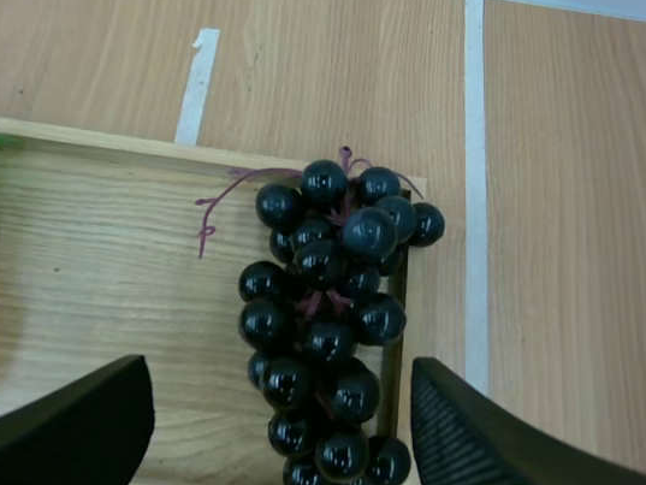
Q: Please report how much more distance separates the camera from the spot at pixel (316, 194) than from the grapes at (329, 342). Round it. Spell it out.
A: Three centimetres.
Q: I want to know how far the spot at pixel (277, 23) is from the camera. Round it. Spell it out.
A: Twenty-nine centimetres.
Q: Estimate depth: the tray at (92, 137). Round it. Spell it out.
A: Twenty-three centimetres.
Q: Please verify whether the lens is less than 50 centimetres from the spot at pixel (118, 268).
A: Yes.
